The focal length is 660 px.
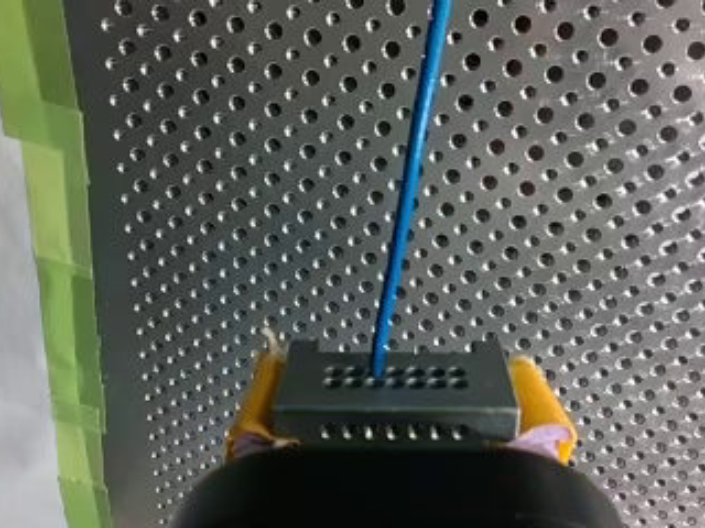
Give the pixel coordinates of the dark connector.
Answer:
(395, 386)

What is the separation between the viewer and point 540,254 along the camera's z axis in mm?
368

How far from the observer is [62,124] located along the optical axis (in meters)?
0.394

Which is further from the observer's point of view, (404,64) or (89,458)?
(89,458)

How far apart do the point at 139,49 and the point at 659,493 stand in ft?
1.392

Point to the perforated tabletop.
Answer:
[631, 221]

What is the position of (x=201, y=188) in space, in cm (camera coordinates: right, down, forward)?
(-8.8, -4.4, 39.5)

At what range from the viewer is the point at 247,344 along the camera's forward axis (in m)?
0.448

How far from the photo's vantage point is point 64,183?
0.414 meters

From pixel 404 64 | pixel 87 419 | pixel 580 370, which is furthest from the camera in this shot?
pixel 87 419

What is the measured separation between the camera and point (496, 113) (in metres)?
0.335

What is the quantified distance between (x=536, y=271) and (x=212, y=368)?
0.233m

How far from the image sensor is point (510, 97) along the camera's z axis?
1.081ft

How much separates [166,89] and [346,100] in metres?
0.102

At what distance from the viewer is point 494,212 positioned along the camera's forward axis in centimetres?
36.2

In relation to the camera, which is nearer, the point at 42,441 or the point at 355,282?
the point at 355,282

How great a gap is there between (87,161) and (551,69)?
0.880ft

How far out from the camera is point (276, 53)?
34.5 centimetres

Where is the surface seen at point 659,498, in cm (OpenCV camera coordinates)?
(20.8, 15.9, 43.8)
